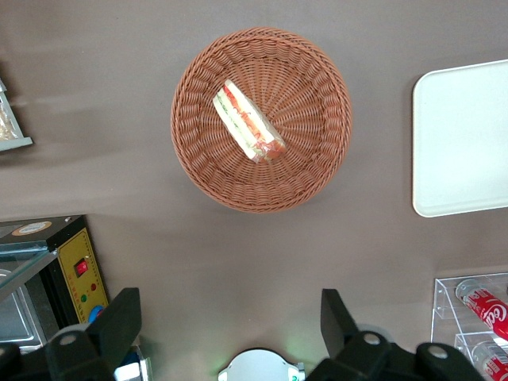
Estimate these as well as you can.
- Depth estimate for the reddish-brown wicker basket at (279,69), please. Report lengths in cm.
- Approximately 51.2cm
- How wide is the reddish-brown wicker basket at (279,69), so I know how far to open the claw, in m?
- Approximately 0.289m
